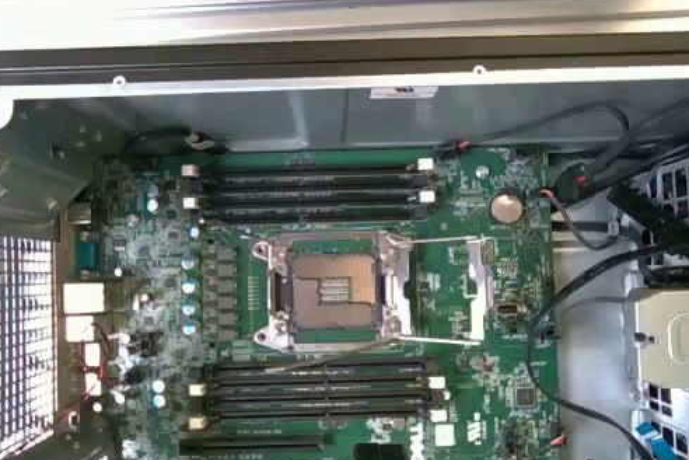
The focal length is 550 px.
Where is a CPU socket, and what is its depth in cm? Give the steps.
Position in the image: (335, 298)
Endpoints: (268, 293), (402, 289)
Apparent size = √((402 − 268)² + (293 − 289)²) = 134 px
True size ≈ 8.6 cm
Depth = focal length × true size ÷ apparent size = 550 × 8.6 ÷ 134 = 35.3 cm
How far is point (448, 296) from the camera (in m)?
0.357
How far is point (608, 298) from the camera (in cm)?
36.6
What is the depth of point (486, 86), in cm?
22.7
